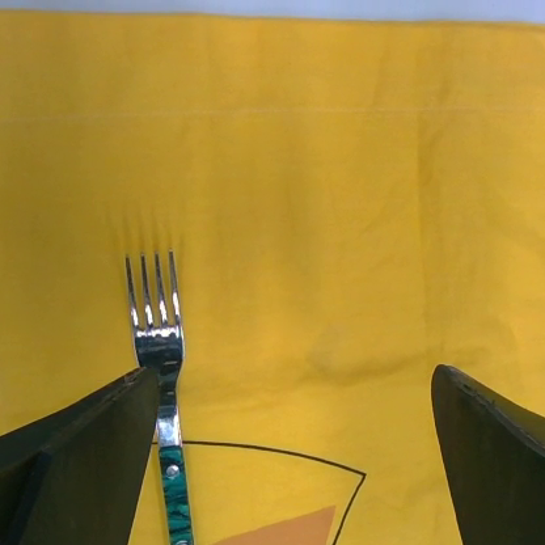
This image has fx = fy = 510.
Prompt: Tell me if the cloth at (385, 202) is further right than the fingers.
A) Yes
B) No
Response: A) Yes

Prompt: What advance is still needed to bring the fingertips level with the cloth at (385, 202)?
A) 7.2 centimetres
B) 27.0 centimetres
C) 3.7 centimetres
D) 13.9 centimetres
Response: D) 13.9 centimetres

